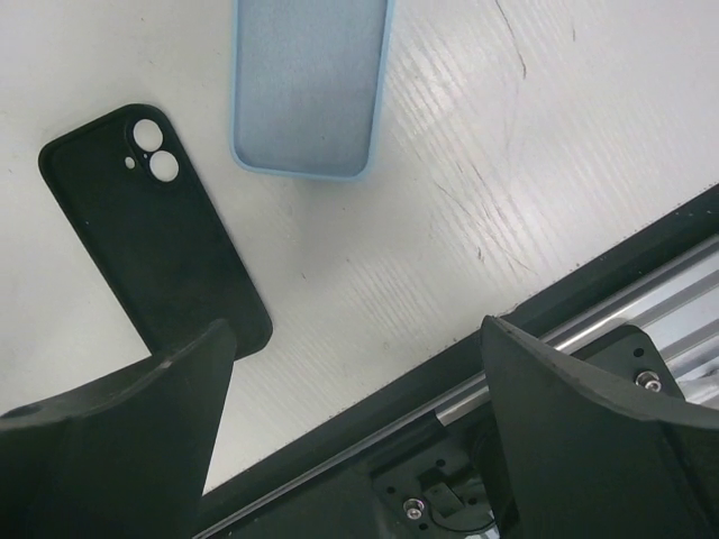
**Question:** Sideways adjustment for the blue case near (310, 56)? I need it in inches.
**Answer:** left: 1

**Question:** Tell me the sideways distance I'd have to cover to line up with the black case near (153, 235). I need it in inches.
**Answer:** left: 5

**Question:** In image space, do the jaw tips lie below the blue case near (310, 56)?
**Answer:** yes

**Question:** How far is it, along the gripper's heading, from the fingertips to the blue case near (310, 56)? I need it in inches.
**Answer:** 5

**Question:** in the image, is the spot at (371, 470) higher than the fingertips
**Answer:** no

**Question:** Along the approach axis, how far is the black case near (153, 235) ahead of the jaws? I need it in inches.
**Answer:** 4

